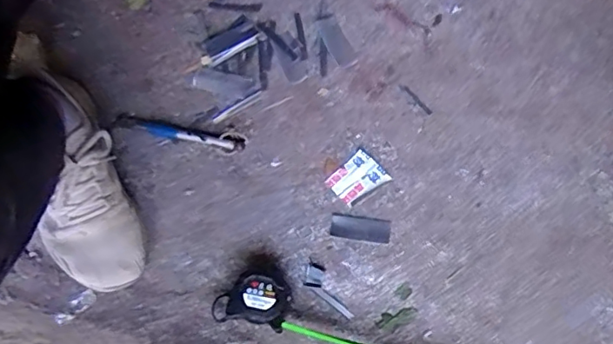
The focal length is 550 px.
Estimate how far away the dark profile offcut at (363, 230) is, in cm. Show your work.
Edges: (330, 223), (391, 233)
Physical span ~ 7.8 cm
Span in pixels = sqrt((391 - 330)**2 + (233 - 223)**2) = 62 px
Depth = focal length * physical span / span in pixels = 550 * 7.8 / 62 = 69.2 cm
